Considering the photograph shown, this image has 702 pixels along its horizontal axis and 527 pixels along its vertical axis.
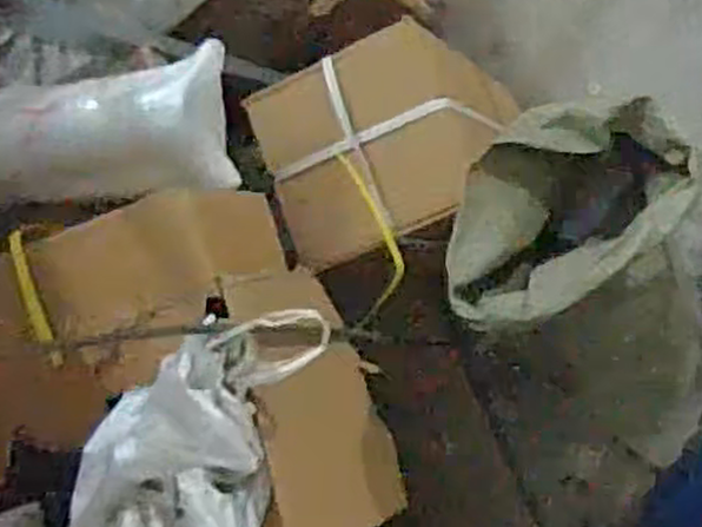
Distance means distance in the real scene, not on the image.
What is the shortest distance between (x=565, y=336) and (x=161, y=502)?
1.627ft

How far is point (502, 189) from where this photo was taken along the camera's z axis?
0.86 m

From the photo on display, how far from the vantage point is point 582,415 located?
3.456ft

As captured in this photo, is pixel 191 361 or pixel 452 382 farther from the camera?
pixel 452 382

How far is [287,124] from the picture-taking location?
1039 millimetres

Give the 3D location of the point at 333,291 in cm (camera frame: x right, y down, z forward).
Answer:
(-1.2, 2.7, 90.5)

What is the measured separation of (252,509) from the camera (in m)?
0.81

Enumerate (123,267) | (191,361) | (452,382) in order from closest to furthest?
(191,361) → (123,267) → (452,382)

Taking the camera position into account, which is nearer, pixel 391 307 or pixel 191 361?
pixel 191 361

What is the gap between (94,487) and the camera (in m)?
0.78

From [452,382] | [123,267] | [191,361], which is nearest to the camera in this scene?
[191,361]

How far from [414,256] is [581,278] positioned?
0.720ft

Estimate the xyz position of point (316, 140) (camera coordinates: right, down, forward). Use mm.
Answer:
(-36, -145, 1033)

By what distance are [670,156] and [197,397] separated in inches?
20.24

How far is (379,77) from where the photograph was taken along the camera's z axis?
102.8 cm

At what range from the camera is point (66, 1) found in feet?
3.94

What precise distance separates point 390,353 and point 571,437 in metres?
0.28

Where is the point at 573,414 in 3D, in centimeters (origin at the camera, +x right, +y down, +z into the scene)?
(27.1, 18.1, 104.8)

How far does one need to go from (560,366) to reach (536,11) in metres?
0.78

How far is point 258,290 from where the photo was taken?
861 millimetres

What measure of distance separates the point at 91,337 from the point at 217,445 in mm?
178

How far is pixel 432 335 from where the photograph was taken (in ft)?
3.13

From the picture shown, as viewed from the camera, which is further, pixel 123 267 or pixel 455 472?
pixel 455 472
